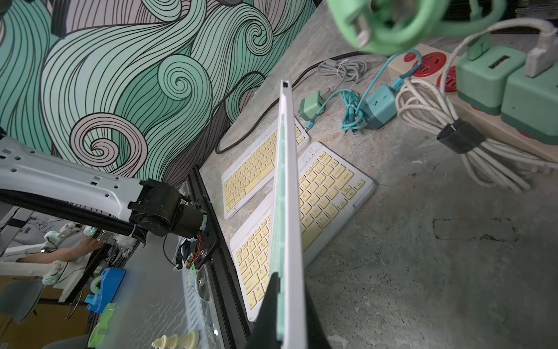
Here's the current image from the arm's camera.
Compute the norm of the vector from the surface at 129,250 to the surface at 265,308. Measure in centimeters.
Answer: 88.0
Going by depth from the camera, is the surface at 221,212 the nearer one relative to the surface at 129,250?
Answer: yes
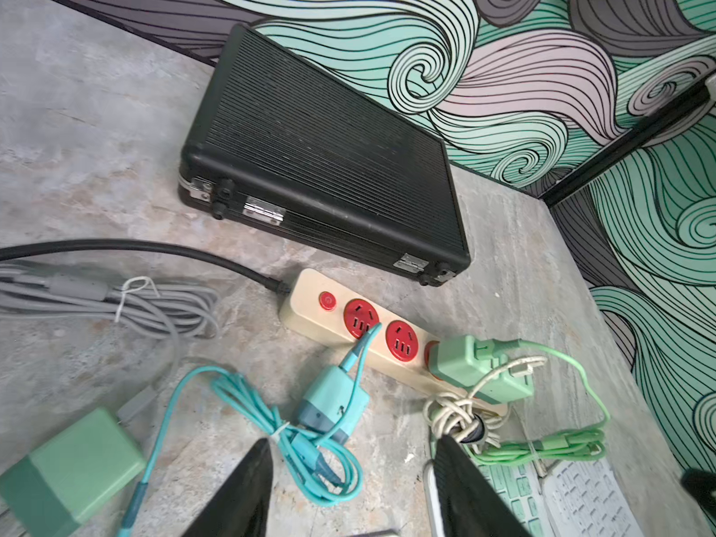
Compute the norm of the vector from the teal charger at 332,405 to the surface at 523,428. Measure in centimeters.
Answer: 26.3
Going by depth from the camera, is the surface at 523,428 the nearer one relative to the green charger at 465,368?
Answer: no
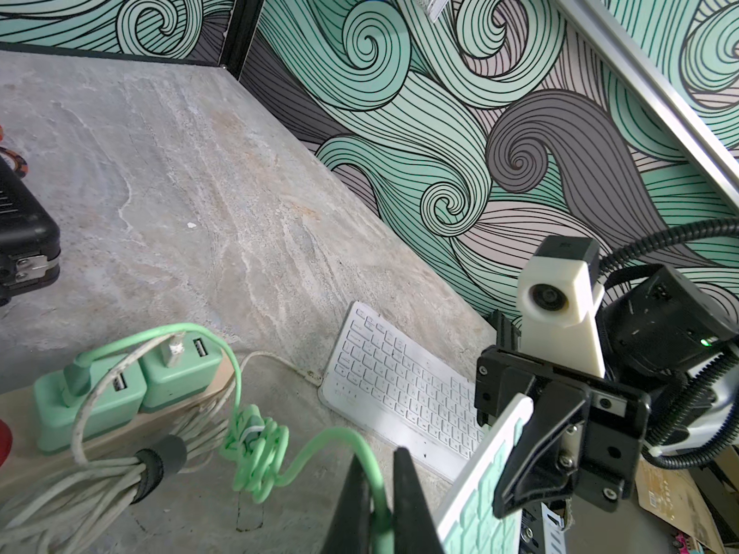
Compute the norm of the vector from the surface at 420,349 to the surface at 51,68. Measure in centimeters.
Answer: 54.2
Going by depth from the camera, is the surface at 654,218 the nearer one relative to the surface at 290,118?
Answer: yes
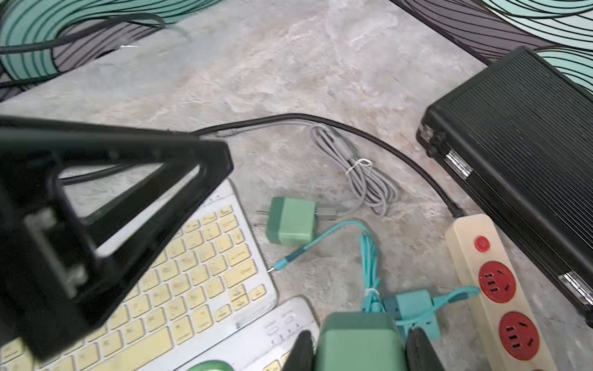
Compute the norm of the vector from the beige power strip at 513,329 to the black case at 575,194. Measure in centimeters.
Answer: 14.4
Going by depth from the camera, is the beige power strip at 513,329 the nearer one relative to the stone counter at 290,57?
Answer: yes
